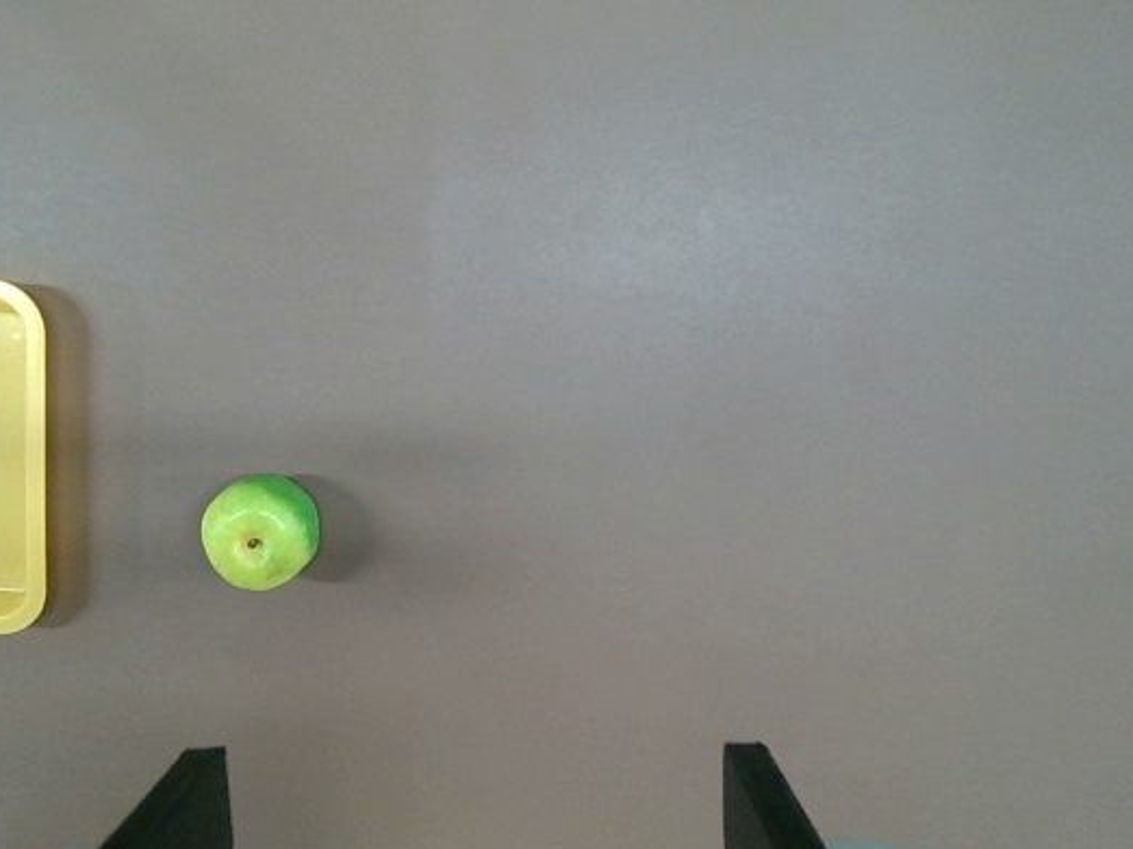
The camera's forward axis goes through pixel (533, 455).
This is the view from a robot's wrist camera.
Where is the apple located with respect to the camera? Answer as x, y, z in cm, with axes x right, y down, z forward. -18.6, 5.4, 57.6
